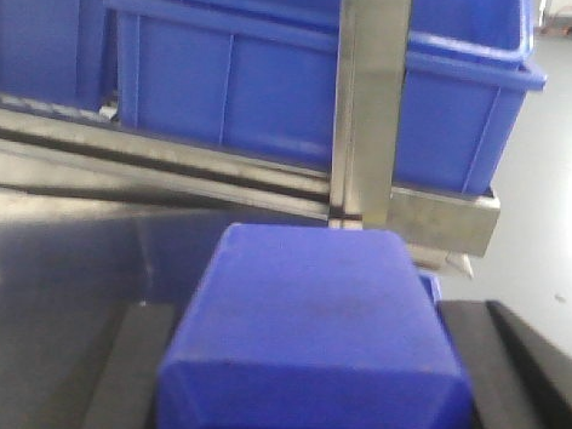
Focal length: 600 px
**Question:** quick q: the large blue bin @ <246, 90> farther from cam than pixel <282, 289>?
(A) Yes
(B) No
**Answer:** A

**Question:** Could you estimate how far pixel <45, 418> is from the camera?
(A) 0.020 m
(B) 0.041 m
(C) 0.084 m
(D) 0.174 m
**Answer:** C

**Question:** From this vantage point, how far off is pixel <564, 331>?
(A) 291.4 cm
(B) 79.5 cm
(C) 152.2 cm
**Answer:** C

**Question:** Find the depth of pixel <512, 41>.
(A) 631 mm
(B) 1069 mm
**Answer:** A

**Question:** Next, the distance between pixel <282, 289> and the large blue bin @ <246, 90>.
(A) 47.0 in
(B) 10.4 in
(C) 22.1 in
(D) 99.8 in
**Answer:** C

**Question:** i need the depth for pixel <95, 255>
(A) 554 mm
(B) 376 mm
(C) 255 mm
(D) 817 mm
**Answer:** A

